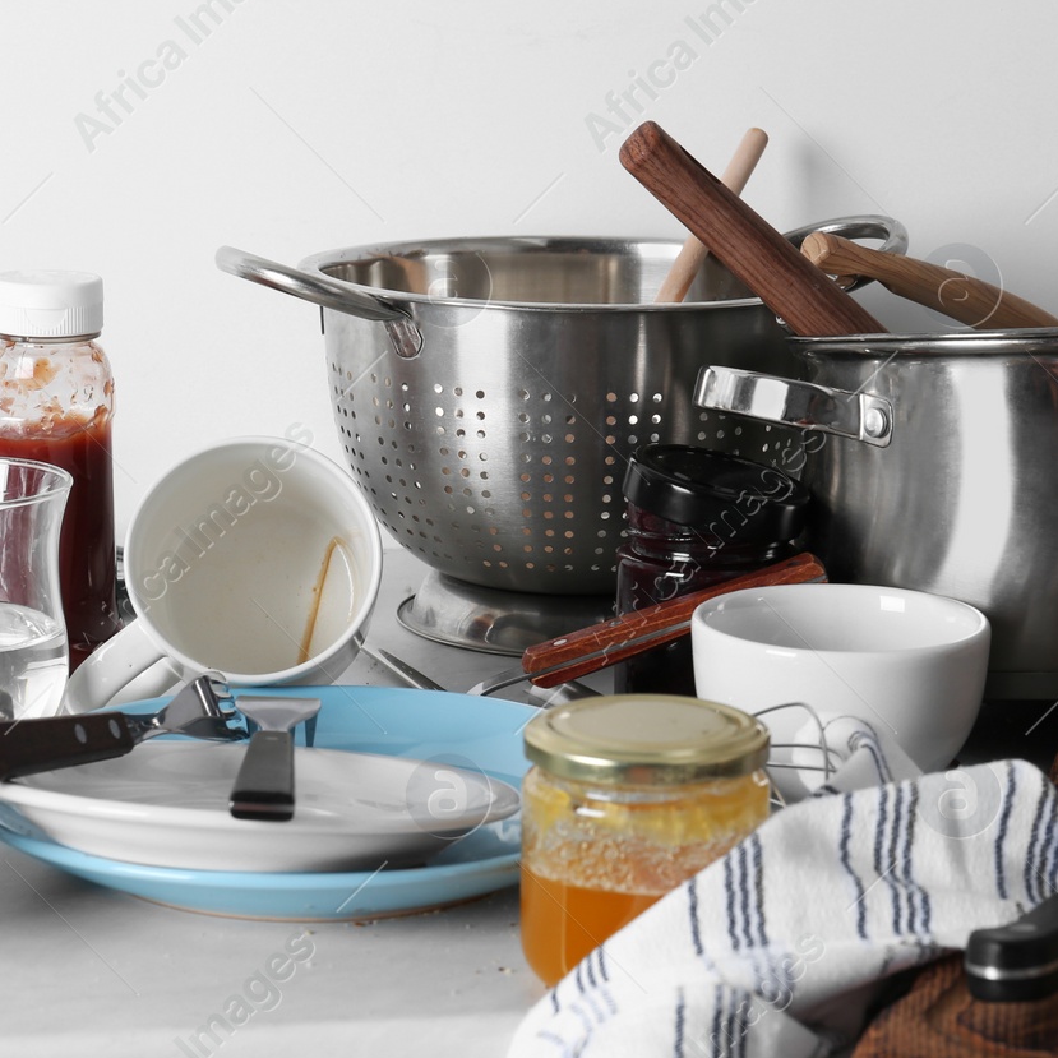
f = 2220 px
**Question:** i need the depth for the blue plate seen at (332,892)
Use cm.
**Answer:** The camera is 75.8cm from the blue plate seen at (332,892).

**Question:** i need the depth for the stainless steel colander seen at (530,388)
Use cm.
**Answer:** The camera is 103.4cm from the stainless steel colander seen at (530,388).

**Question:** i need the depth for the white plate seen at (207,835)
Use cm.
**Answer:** The camera is 74.8cm from the white plate seen at (207,835).

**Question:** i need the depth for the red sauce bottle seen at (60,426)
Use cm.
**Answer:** The camera is 103.0cm from the red sauce bottle seen at (60,426).

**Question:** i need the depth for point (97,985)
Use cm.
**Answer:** The camera is 73.4cm from point (97,985).

